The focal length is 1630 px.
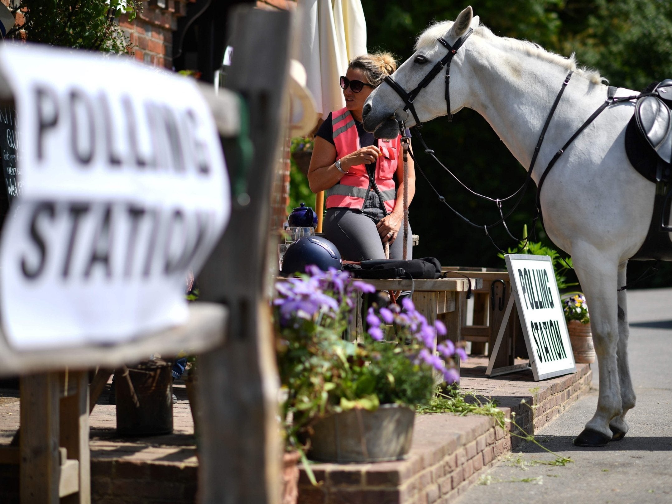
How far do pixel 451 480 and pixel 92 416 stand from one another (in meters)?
2.09

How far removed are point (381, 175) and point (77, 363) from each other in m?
6.99

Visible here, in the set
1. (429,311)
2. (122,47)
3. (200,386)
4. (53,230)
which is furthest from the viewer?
(122,47)

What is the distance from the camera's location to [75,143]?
323 cm

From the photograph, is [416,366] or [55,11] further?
[55,11]

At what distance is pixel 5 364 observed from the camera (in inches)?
117

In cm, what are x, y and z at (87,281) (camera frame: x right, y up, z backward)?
(-50, -6, -326)

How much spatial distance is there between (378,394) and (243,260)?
2.13 meters

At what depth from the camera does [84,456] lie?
5887 mm

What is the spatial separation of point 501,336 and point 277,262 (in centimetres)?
247

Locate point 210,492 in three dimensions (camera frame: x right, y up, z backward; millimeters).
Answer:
(-293, -563, -3816)

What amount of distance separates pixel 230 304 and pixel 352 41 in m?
8.71

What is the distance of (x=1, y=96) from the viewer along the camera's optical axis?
350 centimetres

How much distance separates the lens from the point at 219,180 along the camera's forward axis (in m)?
3.76

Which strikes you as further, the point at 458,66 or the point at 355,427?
the point at 458,66

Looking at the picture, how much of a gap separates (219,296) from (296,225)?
7.04 metres

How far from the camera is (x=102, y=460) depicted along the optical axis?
6098mm

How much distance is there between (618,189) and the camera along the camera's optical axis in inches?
335

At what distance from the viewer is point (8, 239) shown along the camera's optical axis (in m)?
3.00

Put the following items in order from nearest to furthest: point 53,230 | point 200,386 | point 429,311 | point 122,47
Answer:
point 53,230 → point 200,386 → point 429,311 → point 122,47

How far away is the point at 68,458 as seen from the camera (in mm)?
5937

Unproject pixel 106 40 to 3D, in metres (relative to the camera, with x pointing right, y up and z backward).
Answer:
(-1.39, 1.28, -9.85)

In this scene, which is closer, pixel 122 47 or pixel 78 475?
pixel 78 475
